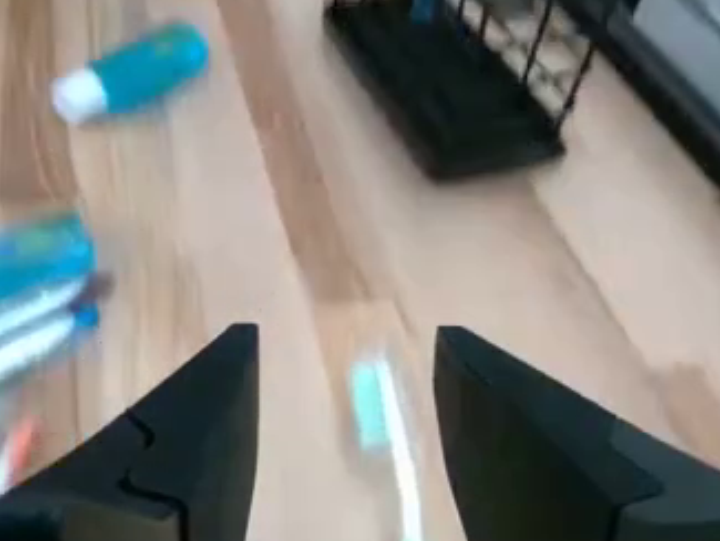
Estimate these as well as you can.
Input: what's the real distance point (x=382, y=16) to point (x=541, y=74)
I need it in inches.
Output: 3.9
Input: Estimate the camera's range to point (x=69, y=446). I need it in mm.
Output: 257
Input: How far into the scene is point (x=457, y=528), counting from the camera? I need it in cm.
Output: 26.1
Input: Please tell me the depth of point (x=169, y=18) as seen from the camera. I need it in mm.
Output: 434
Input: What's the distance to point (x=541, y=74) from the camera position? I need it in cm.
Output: 41.4
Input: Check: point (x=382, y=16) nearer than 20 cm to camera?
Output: no
